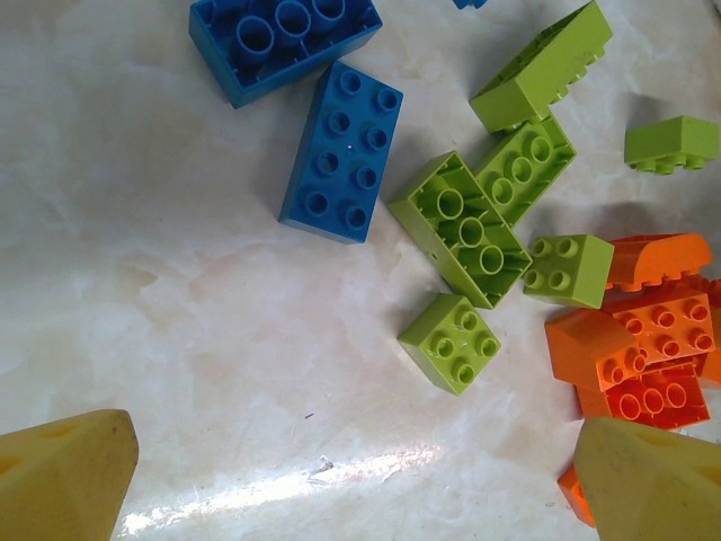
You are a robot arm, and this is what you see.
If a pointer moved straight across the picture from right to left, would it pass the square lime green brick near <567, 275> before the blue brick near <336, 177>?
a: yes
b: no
a
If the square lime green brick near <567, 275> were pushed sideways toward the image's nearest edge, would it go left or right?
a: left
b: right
b
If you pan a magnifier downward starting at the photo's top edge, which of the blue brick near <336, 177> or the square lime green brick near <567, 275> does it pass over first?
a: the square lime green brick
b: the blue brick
b
